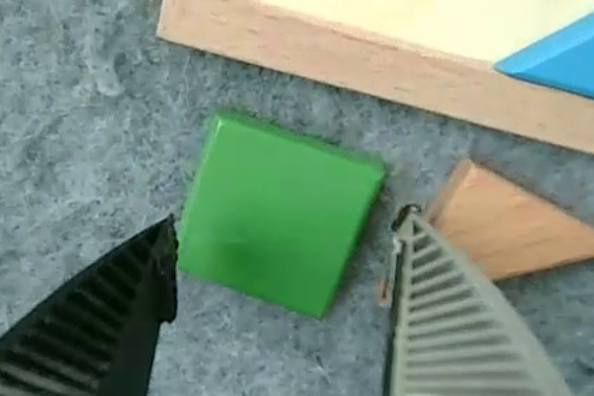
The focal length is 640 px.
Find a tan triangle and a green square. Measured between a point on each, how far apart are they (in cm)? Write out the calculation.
Tan triangle: pixel (512, 232), depth: about 12.3 cm
Green square: pixel (279, 201), depth: about 12.8 cm
Gap in the image plane: about 4.5 cm
Depth gap = 12.8 - 12.3 = 0.5 cm
Distance = sqrt(gap in the image plane^2 + depth gap^2) = sqrt(4.5^2 + 0.5^2) = 4.5 cm
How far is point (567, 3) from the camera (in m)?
0.116
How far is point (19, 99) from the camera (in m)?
0.137
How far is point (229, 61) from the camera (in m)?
0.129
